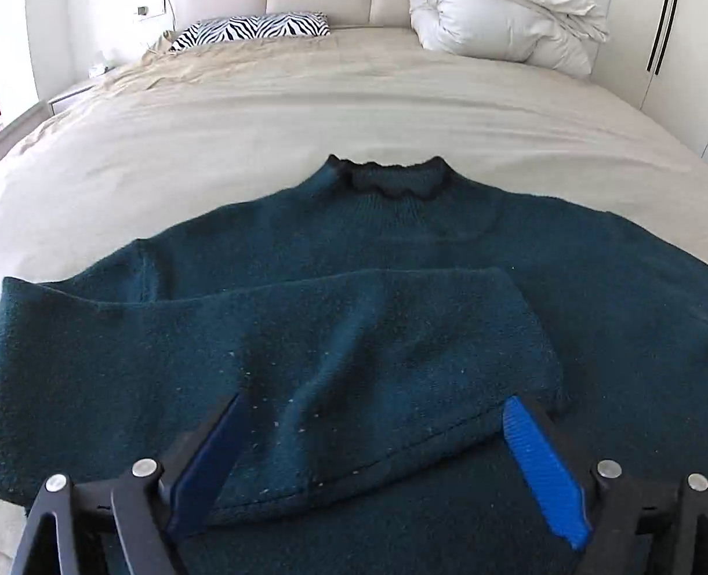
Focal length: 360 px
The distance from the camera to the spot at pixel (476, 168) is 32.8 centimeters.
The camera is separated from the spot at pixel (348, 149) by 33.5 centimeters.
The estimated distance from the spot at pixel (543, 383) to the spot at pixel (596, 300) is 9.0 centimeters.
The spot at pixel (439, 8) appears at a camera distance of 87.2 centimeters.
The spot at pixel (398, 491) lies at a distance from the spot at pixel (348, 149) of about 30.4 centimeters.
Between the spot at pixel (439, 8) and the spot at pixel (620, 242), the distance is 107.1 centimeters.
Measured from the camera, the spot at pixel (596, 300) is 19.9 centimeters away.
The distance between the lens and the spot at pixel (543, 383) is 15.4 centimeters.
